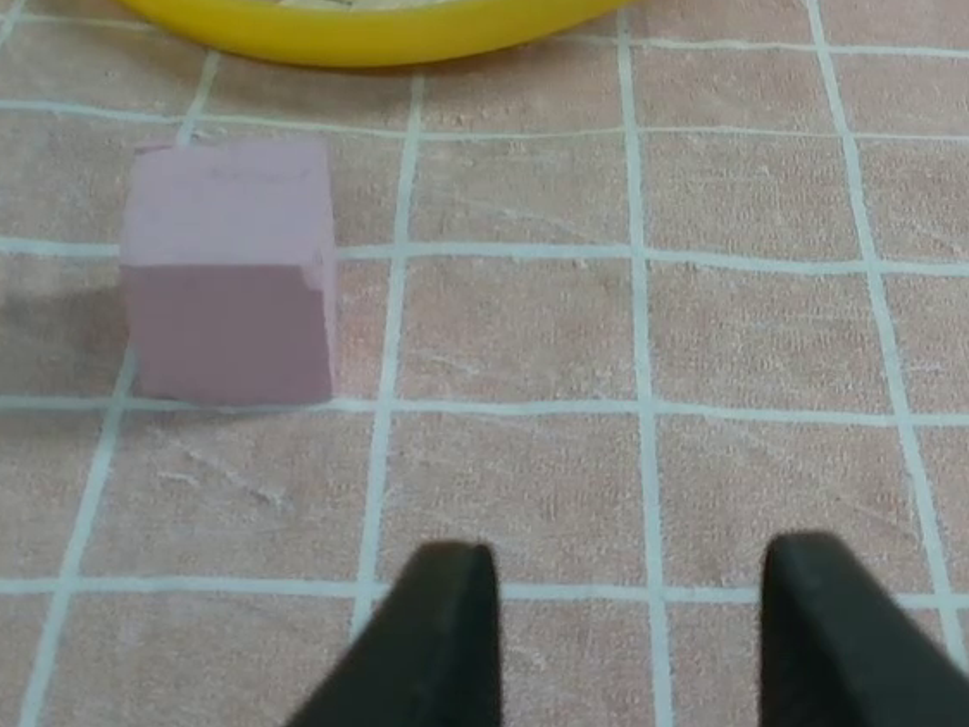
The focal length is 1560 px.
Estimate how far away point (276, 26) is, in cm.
35.4
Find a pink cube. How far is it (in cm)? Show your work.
Position in the image: (228, 262)
Edge pixels: (228, 143), (228, 403)
Size in the image = 403 - 143 = 260 px
True size ≈ 4.7 cm
Depth = focal length * true size / size in the image = 1560 * 4.7 / 260 = 28.2 cm
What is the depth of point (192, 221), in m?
0.270
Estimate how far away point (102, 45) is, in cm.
36.7
